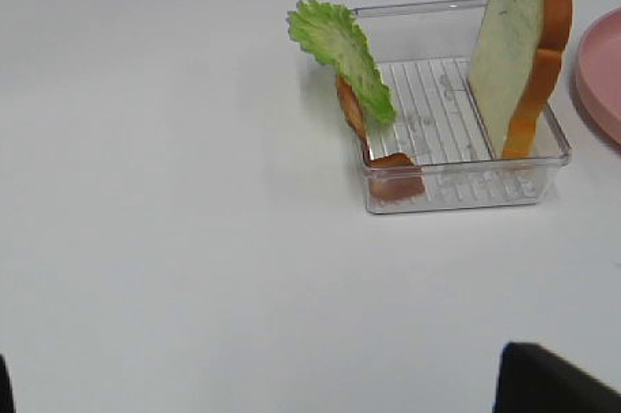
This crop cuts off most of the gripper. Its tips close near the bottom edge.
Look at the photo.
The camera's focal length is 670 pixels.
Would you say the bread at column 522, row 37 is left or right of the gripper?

right

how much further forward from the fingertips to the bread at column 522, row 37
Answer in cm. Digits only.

34.9

